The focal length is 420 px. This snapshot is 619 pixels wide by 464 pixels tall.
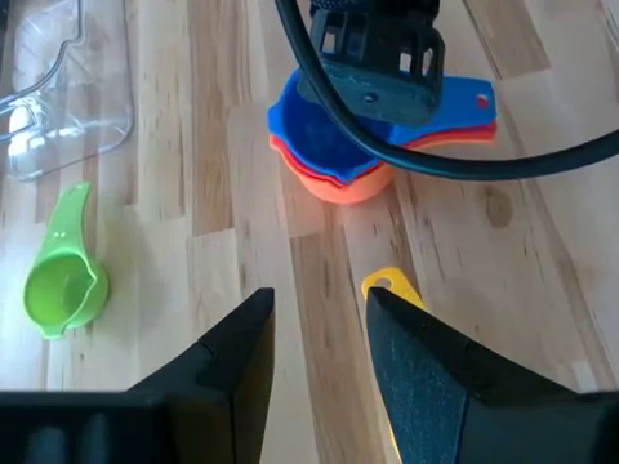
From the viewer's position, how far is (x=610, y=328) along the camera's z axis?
0.265 metres

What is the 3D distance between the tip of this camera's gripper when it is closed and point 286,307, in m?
0.207

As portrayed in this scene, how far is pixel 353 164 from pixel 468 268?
10.9cm

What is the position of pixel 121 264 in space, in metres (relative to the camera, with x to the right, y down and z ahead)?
(-0.164, 0.029, 0.354)

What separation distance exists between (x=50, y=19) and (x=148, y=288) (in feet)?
1.216

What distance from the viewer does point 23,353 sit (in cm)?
34.7

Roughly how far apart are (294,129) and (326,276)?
0.359 feet

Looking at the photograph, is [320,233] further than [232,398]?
Yes

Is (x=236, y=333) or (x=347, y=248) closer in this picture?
(x=236, y=333)

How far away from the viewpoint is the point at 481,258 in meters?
0.294

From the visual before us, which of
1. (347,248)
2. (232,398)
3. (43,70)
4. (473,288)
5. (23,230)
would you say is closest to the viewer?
(232,398)

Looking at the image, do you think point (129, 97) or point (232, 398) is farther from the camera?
point (129, 97)

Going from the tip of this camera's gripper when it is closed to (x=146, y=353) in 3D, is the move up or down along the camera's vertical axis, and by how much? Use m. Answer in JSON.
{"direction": "down", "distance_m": 0.077}

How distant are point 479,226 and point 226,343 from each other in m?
0.266

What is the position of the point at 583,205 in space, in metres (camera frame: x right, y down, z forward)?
(0.185, -0.018, 0.290)

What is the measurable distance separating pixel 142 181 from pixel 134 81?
0.117m

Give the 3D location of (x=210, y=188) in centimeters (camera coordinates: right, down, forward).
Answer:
(-8.6, -3.7, 35.9)

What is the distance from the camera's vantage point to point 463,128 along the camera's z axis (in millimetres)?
266

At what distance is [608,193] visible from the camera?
0.948 ft

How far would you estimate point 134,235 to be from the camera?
14.21 inches

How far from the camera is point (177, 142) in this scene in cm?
38.2

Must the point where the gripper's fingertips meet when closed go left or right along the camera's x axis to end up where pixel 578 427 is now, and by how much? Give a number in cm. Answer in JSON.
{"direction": "right", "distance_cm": 2.2}

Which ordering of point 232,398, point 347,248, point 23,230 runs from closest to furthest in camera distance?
point 232,398, point 347,248, point 23,230

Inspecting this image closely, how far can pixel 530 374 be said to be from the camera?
0.214ft

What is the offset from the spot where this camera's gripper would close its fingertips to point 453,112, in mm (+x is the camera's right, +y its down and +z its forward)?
(84, -94, 154)

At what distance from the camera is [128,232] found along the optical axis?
363mm

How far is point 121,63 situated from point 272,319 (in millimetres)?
437
